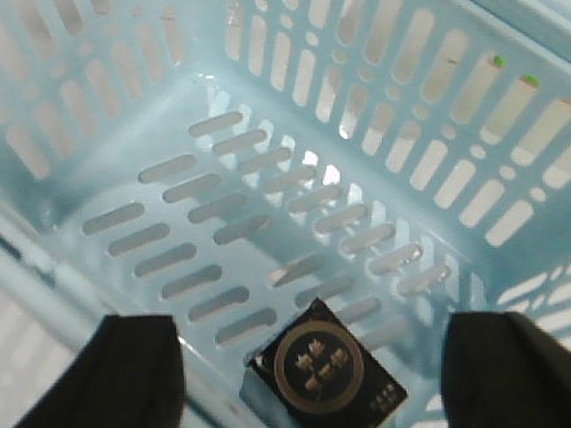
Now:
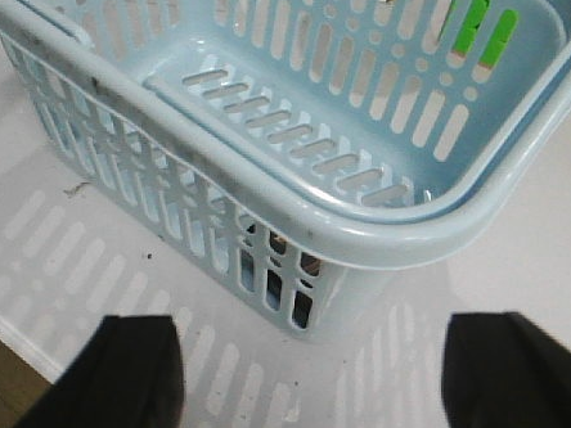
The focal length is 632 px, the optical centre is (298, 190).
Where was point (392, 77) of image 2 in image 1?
[439, 150]
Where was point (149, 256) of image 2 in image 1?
hidden
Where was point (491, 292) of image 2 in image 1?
hidden
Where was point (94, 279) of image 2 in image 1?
hidden
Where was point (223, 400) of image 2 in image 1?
out of view
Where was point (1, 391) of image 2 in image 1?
hidden
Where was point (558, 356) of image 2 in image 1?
on the gripper
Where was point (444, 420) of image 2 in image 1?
out of view
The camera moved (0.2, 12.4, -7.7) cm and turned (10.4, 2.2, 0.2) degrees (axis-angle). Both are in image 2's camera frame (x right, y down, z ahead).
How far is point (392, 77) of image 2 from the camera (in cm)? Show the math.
In image 1: (439, 150)
Lens distortion: small
Without the rotation = (439, 150) rotated by (-10.4, -2.2, -0.2) degrees = (414, 265)
Disparity in y = 265 - 77 = 188 px
Pixels from centre = 265 - 190 = 75 px
Depth = (focal length * move down - pixels from centre * move ahead) / disparity = (632 * 12.4 - 75 * (-7.7)) / 188 = (7836.8 - (-577.5)) / 188 = 8414.3 / 188 = 44.8 cm
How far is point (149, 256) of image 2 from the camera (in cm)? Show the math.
In image 1: hidden, so can't triangulate
Depth by eye ≈ 42.0 cm
